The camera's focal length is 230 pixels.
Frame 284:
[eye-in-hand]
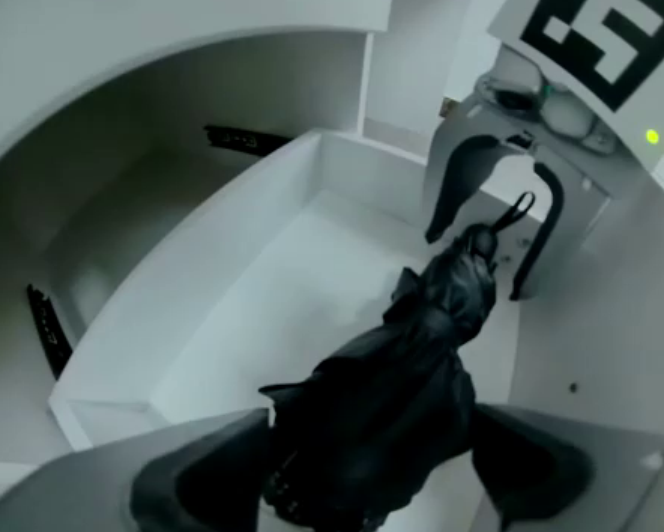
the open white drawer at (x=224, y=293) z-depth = 214 millimetres.
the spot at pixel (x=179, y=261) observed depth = 170 millimetres.
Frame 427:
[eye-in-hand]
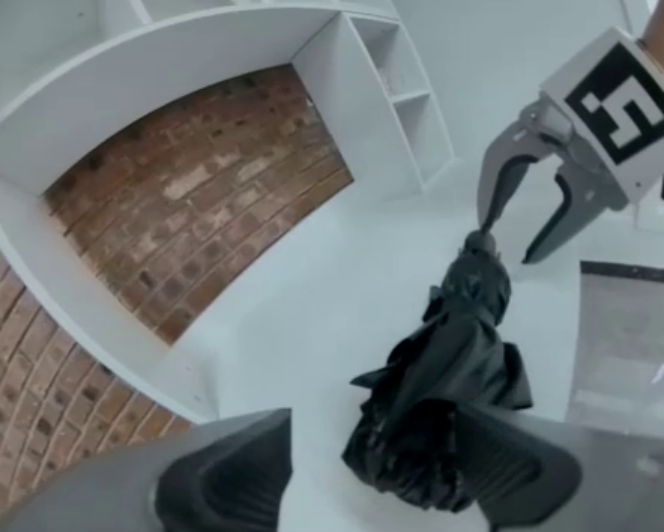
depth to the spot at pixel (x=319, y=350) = 342 millimetres.
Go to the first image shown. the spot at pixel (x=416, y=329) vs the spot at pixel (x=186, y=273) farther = The spot at pixel (x=186, y=273).
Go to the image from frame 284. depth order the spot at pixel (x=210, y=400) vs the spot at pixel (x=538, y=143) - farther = The spot at pixel (x=210, y=400).
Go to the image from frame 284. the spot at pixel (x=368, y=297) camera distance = 210 millimetres.
